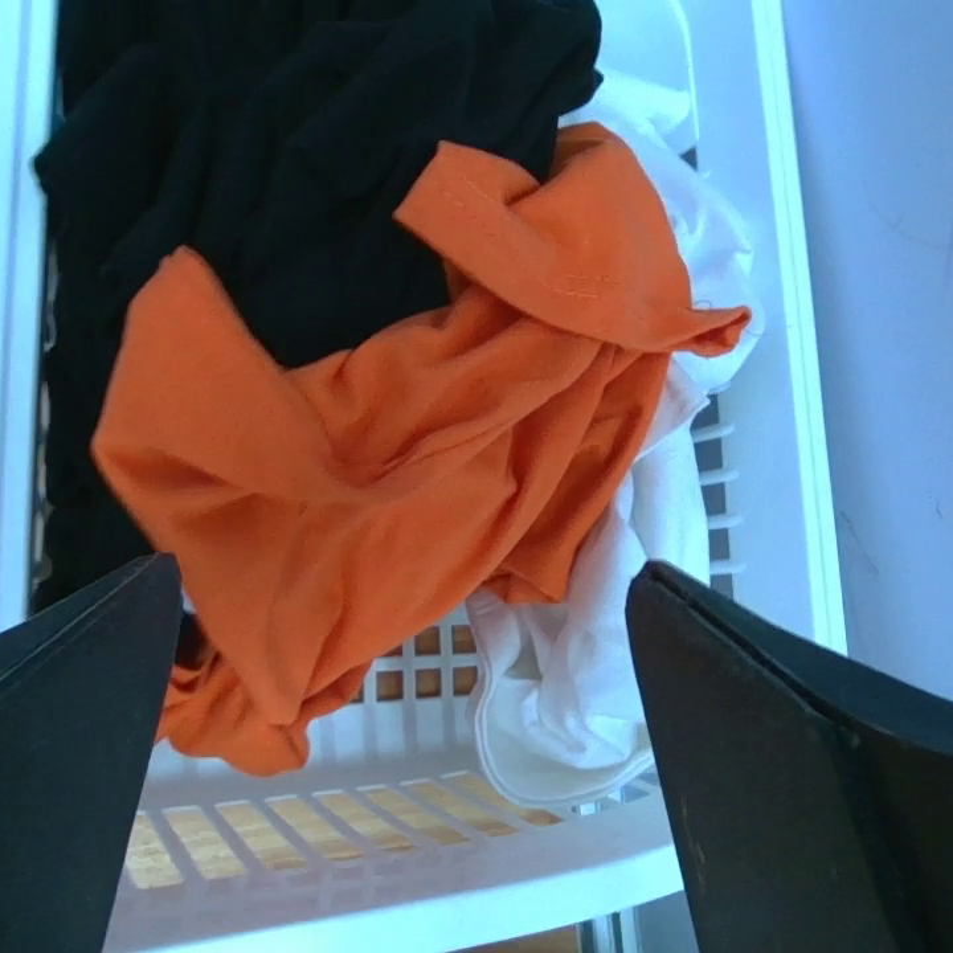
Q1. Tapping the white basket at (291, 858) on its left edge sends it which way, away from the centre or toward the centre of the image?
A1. Toward the centre

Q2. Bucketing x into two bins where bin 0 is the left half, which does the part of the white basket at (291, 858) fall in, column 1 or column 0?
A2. Column 0

